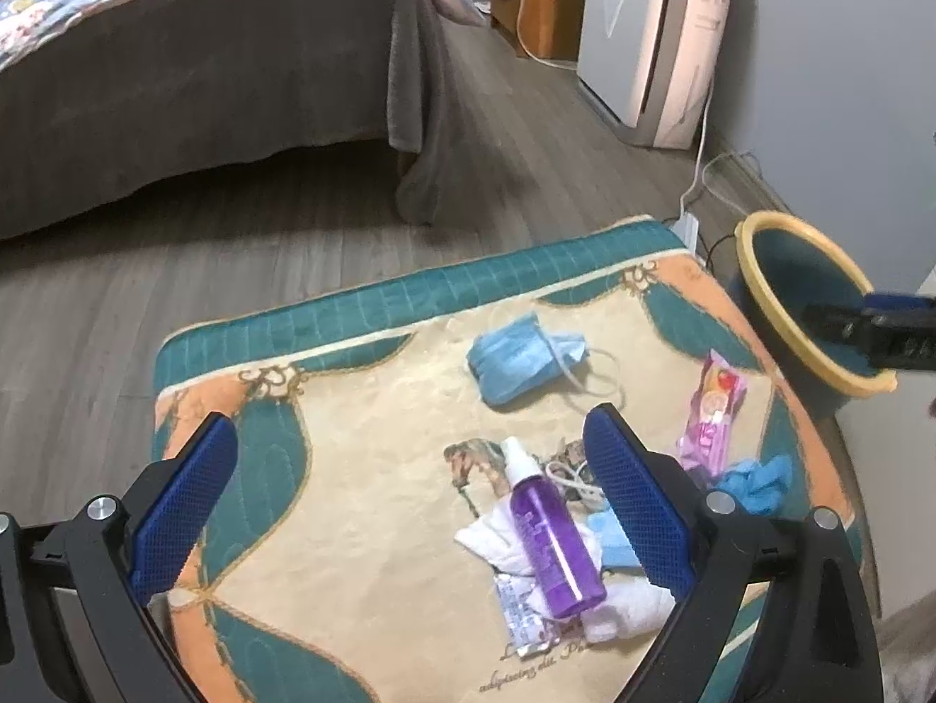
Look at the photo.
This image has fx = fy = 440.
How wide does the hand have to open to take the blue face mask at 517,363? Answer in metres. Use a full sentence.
The real width of the blue face mask at 517,363 is roughly 0.054 m.
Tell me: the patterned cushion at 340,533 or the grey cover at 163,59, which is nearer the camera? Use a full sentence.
In this photo, of the patterned cushion at 340,533 and the grey cover at 163,59, the one closer to the camera is the patterned cushion.
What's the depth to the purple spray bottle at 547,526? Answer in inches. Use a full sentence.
From where the picture was taken, the purple spray bottle at 547,526 is about 8.3 in away.
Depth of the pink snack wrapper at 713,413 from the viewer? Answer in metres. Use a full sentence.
Seen from the camera, the pink snack wrapper at 713,413 lies at a depth of 0.255 m.
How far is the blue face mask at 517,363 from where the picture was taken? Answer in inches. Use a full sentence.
Looking through the camera, the blue face mask at 517,363 is about 11.6 in away.
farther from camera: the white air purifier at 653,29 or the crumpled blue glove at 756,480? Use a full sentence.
Of the white air purifier at 653,29 and the crumpled blue glove at 756,480, the camera is farther from the white air purifier.
